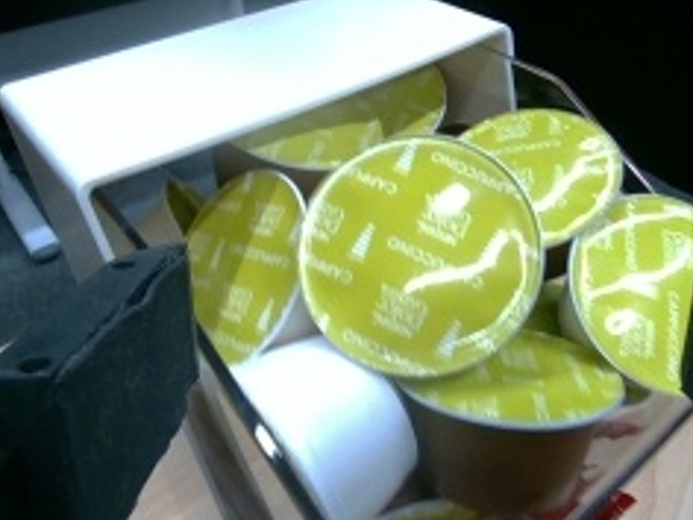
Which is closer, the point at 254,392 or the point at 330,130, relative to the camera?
the point at 254,392

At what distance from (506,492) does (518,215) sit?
59 mm

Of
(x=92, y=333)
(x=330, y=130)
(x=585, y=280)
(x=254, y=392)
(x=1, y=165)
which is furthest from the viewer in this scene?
(x=1, y=165)

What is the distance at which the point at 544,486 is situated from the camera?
0.443 feet

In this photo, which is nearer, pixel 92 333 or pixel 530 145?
pixel 92 333

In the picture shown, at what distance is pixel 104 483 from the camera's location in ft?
0.239

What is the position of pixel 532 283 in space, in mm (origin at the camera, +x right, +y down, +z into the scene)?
(40, 5, 134)

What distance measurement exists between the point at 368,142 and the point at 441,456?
90mm

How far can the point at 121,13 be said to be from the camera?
67.48 inches

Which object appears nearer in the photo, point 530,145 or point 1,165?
point 530,145

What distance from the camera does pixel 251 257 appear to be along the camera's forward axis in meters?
0.160

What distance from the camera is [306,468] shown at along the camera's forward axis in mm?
121

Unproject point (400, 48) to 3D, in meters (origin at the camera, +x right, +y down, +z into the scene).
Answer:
(0.016, -0.062, 0.185)

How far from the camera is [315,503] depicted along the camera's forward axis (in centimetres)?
11.9

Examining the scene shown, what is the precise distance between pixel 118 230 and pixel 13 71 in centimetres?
174.0

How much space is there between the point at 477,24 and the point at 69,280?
4.677ft

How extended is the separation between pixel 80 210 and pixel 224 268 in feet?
0.125

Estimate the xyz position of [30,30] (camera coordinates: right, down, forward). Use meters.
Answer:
(-0.785, -0.572, 1.608)

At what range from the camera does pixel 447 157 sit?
141mm

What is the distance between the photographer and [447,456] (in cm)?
13.6

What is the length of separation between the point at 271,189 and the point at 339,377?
54 millimetres

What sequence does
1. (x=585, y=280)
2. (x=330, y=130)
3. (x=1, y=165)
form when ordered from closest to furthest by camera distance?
1. (x=585, y=280)
2. (x=330, y=130)
3. (x=1, y=165)

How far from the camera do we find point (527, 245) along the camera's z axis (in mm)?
135
